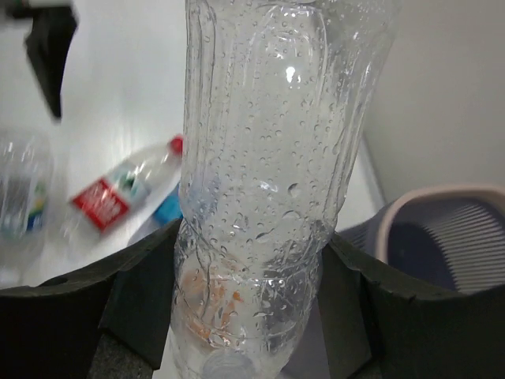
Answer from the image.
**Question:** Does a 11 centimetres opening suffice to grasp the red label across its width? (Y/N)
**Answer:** Y

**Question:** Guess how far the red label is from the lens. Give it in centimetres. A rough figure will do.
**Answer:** 41 centimetres

